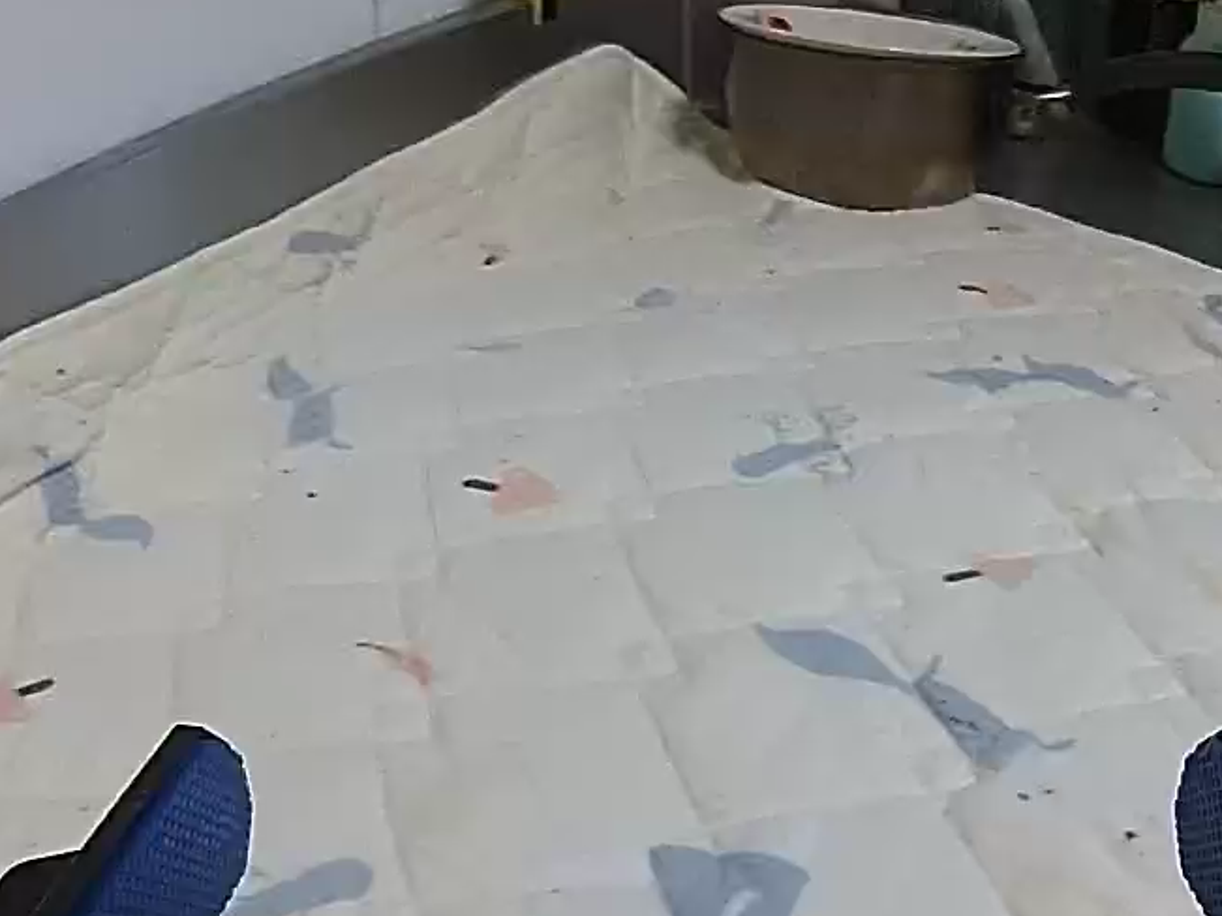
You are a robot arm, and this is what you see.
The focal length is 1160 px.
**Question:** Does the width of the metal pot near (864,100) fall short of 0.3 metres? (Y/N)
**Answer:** Y

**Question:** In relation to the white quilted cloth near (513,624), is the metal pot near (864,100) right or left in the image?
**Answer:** right

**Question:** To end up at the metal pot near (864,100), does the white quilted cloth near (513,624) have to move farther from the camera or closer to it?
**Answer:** farther

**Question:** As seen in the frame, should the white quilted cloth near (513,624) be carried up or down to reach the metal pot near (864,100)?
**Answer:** up

